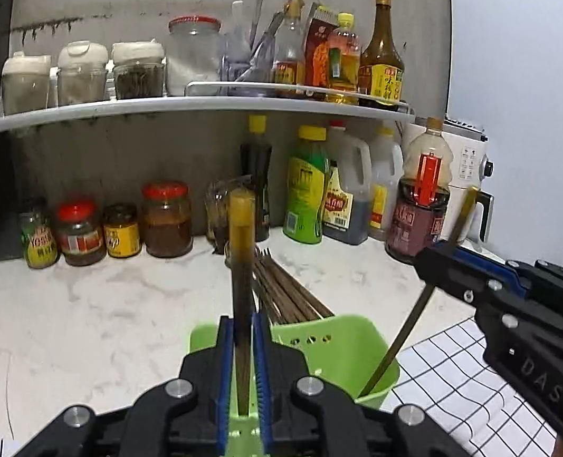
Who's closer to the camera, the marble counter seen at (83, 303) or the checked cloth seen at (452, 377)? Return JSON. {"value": "checked cloth"}
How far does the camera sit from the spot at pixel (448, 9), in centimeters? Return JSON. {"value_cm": 72.1}
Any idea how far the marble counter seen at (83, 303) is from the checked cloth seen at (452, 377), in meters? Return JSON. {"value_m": 0.537}
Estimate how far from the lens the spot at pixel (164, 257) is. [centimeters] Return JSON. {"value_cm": 57.3}
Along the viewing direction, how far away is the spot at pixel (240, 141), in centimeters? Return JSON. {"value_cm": 62.2}
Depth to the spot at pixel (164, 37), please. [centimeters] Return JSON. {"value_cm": 48.7}
